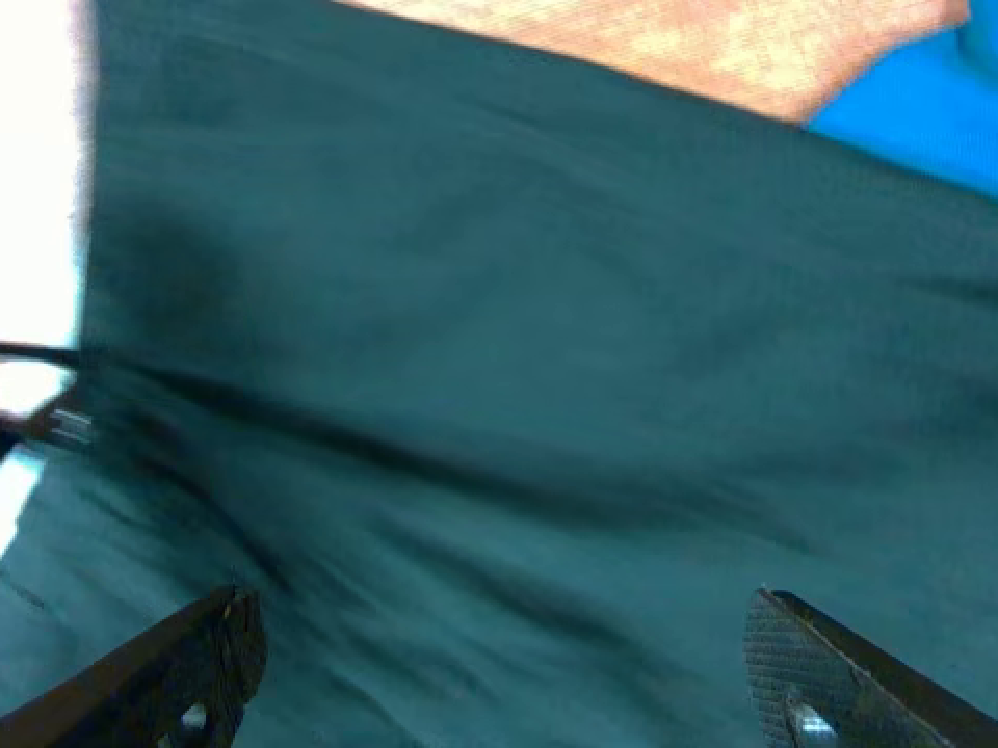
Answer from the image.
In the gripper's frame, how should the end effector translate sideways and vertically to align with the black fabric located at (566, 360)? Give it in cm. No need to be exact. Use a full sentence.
The sideways and vertical offset from the gripper's axis to the black fabric located at (566, 360) is 3 cm right and 5 cm down.
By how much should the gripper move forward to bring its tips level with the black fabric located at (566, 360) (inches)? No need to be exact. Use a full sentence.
Measured along the approach axis, the fingertips are short of the black fabric located at (566, 360) by 8 in.
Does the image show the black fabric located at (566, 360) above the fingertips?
Yes.
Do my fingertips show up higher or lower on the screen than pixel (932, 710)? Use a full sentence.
In the 2D image, the fingertips appear higher than pixel (932, 710).
